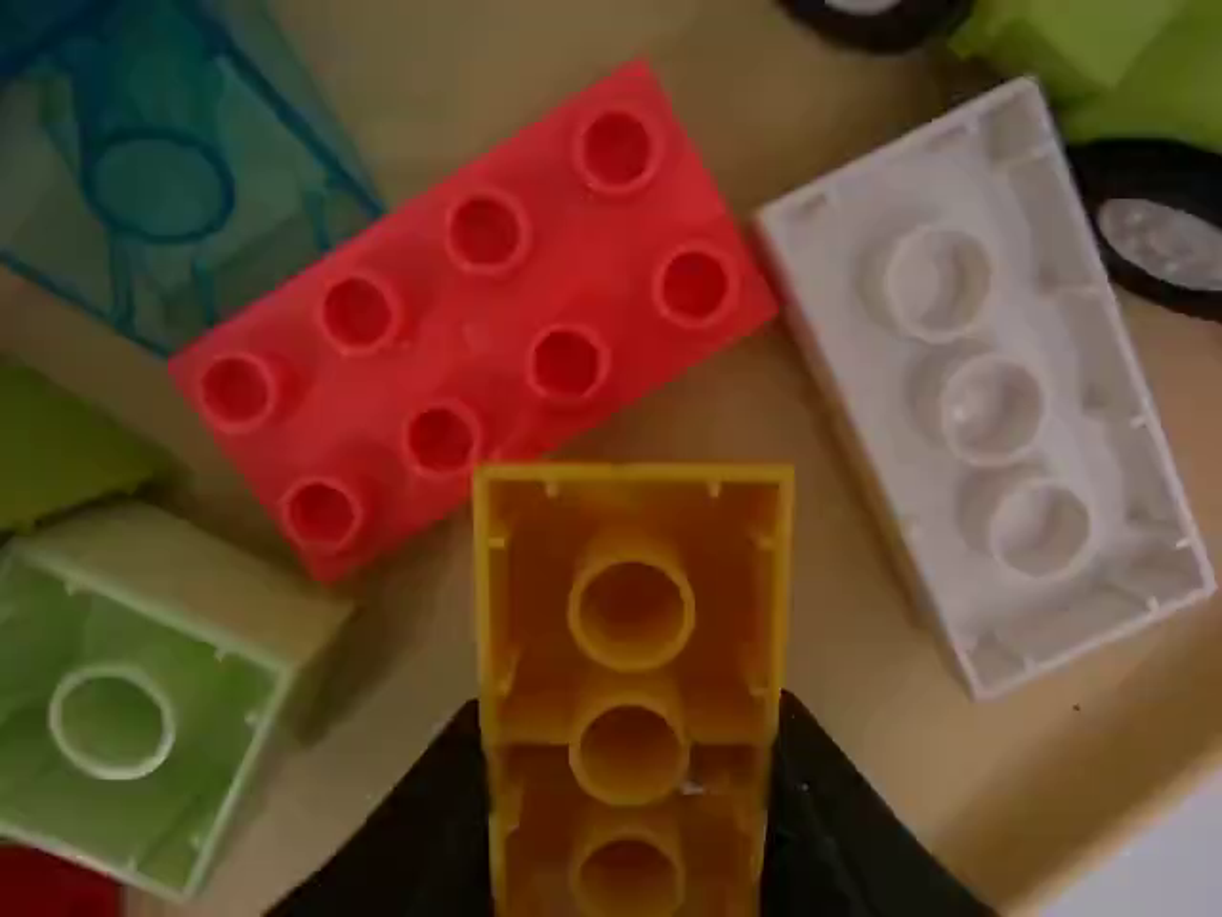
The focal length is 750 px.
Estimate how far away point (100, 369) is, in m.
0.09
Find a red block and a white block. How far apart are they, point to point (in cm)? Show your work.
Red block: pixel (472, 319), depth: about 8.3 cm
White block: pixel (990, 392), depth: about 8.4 cm
Gap in the image plane: about 5.9 cm
Depth gap = 8.4 - 8.3 = 0.1 cm
Distance = sqrt(gap in the image plane^2 + depth gap^2) = sqrt(5.9^2 + 0.1^2) = 5.9 cm
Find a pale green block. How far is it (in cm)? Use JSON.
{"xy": [144, 688], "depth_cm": 7.7}
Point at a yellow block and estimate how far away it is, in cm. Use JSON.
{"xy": [634, 661], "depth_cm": 7.9}
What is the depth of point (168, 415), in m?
0.09
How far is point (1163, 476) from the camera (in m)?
0.09
